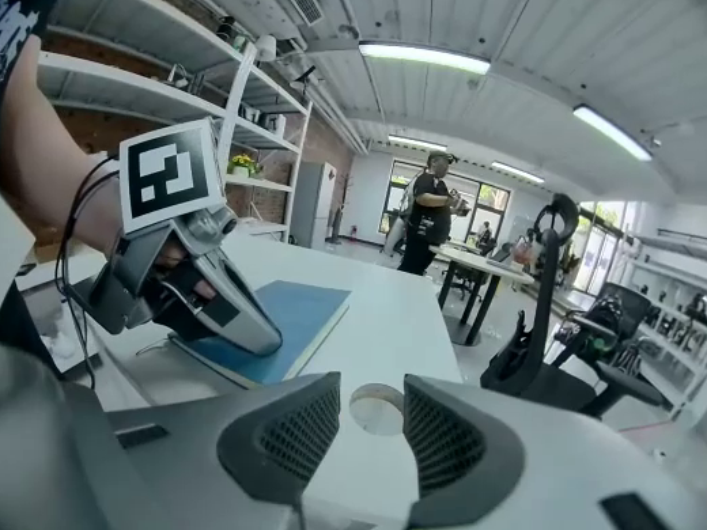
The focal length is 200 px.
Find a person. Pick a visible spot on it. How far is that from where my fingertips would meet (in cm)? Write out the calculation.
Where the fingertips would meet: pixel (358, 373), depth ~ 10.7 cm
Person: pixel (426, 220), depth ~ 179.5 cm
Ahead = object depth - fingertip depth = 179.5 - 10.7 = 168.8 cm
Right of the fingertips ~ 50.5 cm
Down from the fingertips ~ -56.6 cm
Distance = sqrt(ahead**2 + right**2 + down**2) = sqrt(168.8**2 + 50.5**2 + (-56.6)**2) = 185.1 cm
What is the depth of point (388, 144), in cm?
471.6
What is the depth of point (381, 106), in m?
2.877
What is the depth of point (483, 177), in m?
4.526
